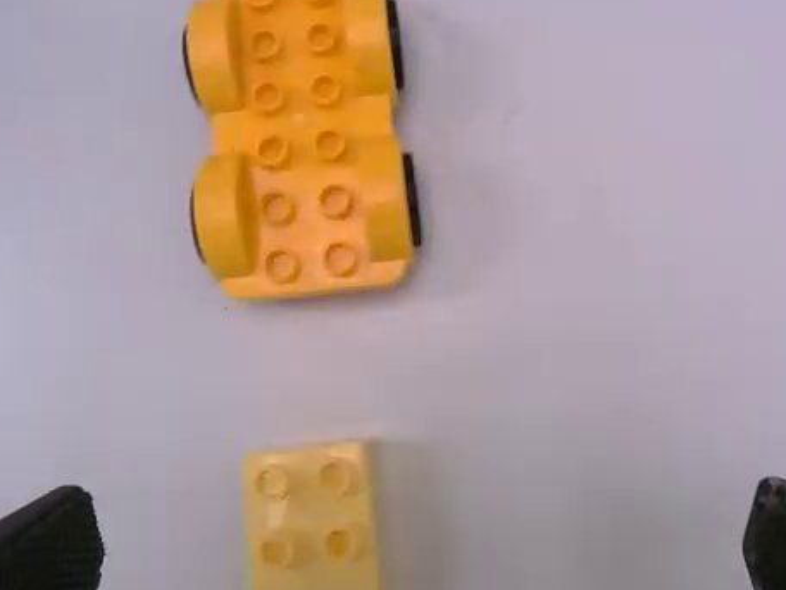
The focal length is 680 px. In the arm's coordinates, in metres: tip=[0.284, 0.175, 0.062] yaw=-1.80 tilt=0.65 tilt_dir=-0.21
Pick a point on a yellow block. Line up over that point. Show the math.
Yellow block: at (307, 497)
Going straight down, the gripper lands at: (427, 464)
Error right in the picture ≈ -0.031 m
Error up in the picture ≈ -0.006 m
Picture right, in the arm's axes = (cos(yaw), sin(yaw)) = (cos(-1.80), sin(-1.80)) = (-0.227, -0.974)
Picture up, in the arm's axes = (-sin(yaw), cos(yaw)) = (0.974, -0.227)
Move = error right * picture right + error up * picture up = -0.031 * (-0.227, -0.974) + (-0.006) * (0.974, -0.227) = (0.001, 0.032) m
Goal = tip + move = (0.284, 0.175) + (0.001, 0.032) = (0.285, 0.207) m
Length of the move = sqrt(0.001^2 + 0.032^2) = 0.032 m
Lined up before the move (within 0.02 m)? 0.032 >= 0.02, so no
